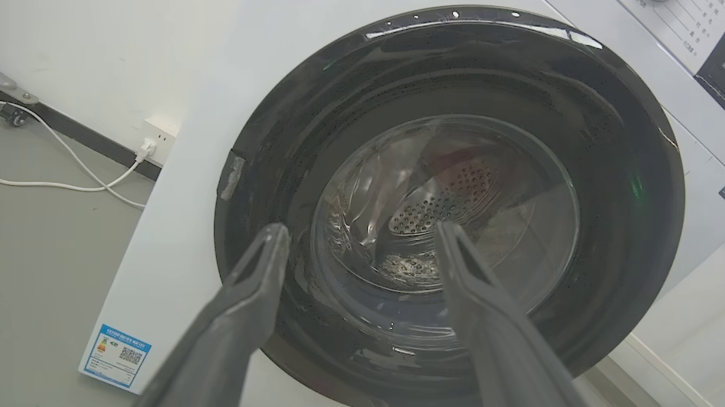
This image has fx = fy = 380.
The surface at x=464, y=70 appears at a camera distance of 34.6 centimetres.
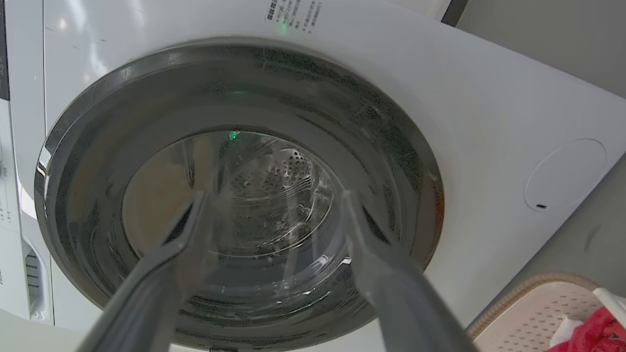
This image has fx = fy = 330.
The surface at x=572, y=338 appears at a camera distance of 41.1 centimetres.
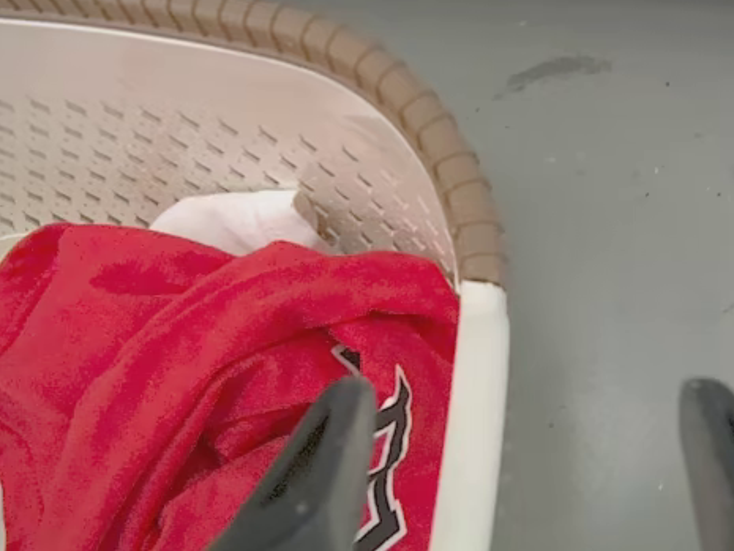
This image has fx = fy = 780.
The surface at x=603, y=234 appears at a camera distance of 29.5 centimetres.
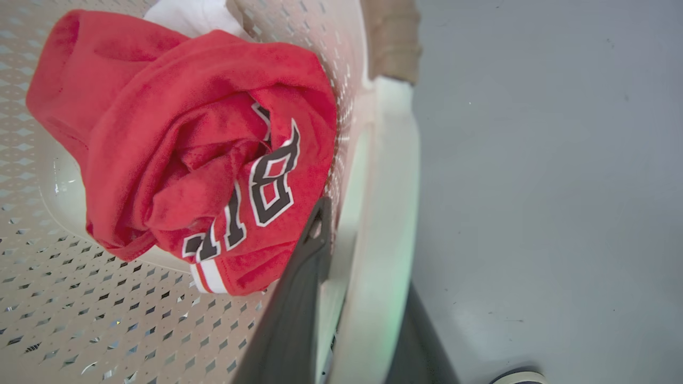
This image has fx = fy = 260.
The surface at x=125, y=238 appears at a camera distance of 14.9 centimetres.
